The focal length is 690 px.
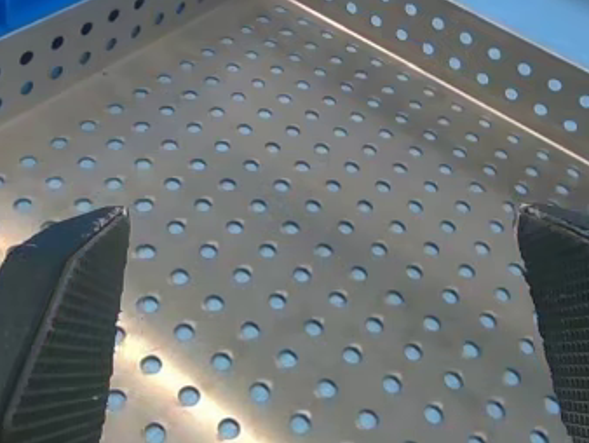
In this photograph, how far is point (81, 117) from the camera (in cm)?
29.0

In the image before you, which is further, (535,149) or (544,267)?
(535,149)

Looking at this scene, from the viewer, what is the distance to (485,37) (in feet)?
1.113

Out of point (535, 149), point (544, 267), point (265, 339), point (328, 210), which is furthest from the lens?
point (535, 149)

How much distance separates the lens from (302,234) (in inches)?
10.89

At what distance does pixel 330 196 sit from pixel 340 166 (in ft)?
0.065

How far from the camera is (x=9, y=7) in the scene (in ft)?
0.839

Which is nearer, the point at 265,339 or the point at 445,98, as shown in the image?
the point at 265,339

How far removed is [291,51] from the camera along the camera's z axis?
1.161 ft

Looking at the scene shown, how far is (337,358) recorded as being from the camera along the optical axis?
0.801 ft

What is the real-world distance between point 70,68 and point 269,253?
12.1 centimetres

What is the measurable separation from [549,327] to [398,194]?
20.6 cm

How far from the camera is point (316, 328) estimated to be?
0.828ft

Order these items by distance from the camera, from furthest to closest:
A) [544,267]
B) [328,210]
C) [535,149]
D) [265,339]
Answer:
[535,149]
[328,210]
[265,339]
[544,267]

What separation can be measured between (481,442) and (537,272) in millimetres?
154

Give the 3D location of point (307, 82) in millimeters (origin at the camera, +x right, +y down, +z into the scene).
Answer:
(6, -69, 339)

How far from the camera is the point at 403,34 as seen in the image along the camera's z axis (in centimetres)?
36.1

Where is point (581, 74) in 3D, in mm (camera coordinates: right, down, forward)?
(133, -69, 325)

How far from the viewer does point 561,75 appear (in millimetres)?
330

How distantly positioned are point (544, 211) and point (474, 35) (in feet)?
0.863

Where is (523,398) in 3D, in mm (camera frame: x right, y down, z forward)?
(79, 60, 252)

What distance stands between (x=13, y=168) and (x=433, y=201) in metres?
0.176

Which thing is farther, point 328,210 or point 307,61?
point 307,61
